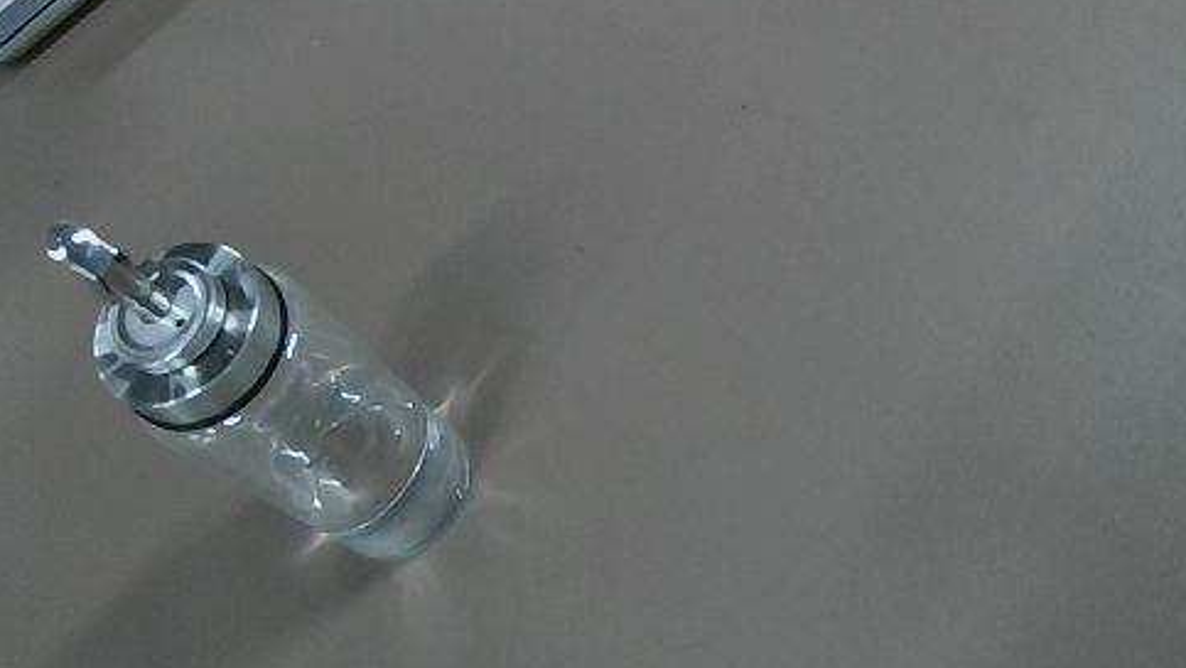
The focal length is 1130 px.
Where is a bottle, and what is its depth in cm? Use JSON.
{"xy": [236, 369], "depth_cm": 31.0}
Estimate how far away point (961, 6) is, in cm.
49.2
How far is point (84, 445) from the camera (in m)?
0.496
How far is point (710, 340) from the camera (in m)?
0.449
